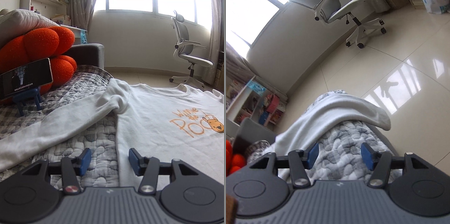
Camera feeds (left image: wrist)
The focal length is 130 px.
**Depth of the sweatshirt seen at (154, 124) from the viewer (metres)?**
0.216 metres

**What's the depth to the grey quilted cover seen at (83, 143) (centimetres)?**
18.1 centimetres

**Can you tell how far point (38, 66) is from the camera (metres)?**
0.286 metres

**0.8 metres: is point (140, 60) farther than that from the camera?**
yes

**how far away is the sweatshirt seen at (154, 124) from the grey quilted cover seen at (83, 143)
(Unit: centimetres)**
12.3 centimetres

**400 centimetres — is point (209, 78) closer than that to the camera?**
yes

